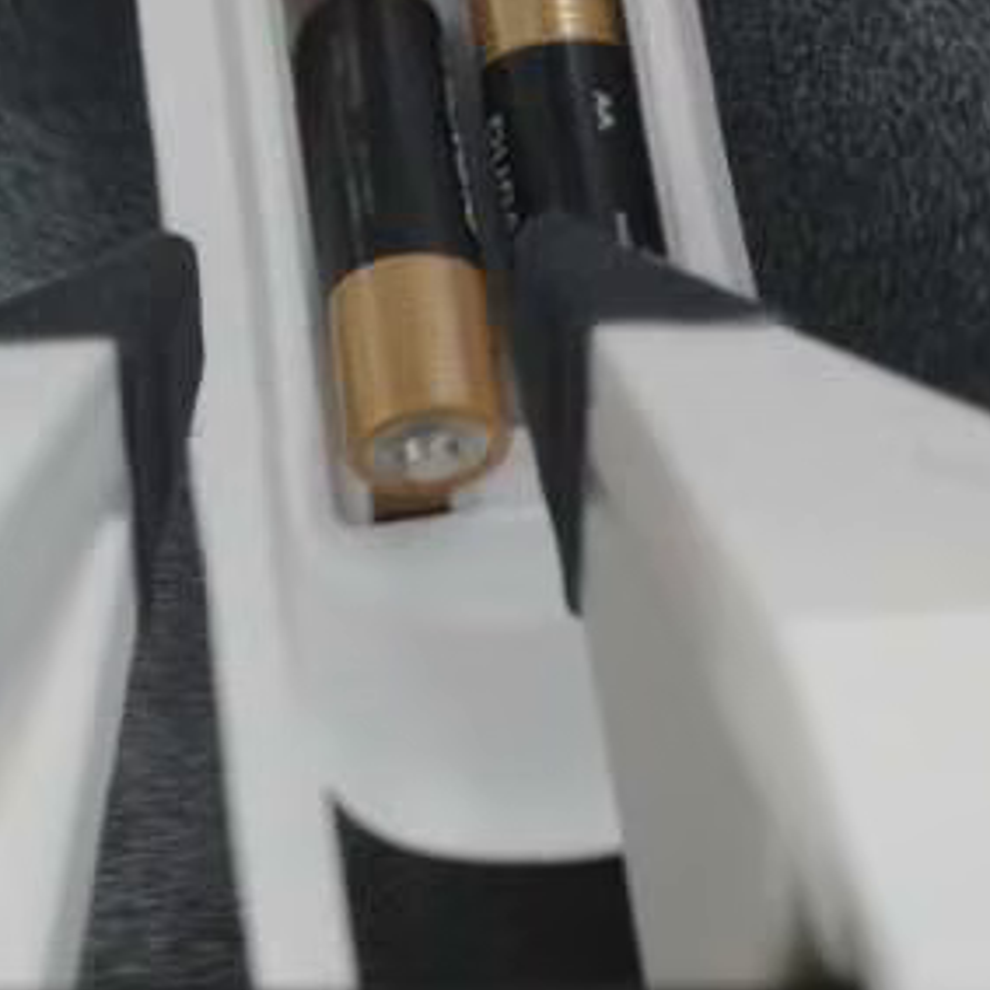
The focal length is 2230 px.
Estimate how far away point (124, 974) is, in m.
0.20
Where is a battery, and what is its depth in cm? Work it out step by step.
Position in the image: (400, 260)
Edges: (315, 224), (467, 201)
Apparent size = √((467 - 315)² + (224 - 201)²) = 154 px
True size ≈ 1.4 cm
Depth = focal length · true size / apparent size = 2230 · 1.4 / 154 = 20.3 cm
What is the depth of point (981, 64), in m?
0.22
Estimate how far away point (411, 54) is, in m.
0.20
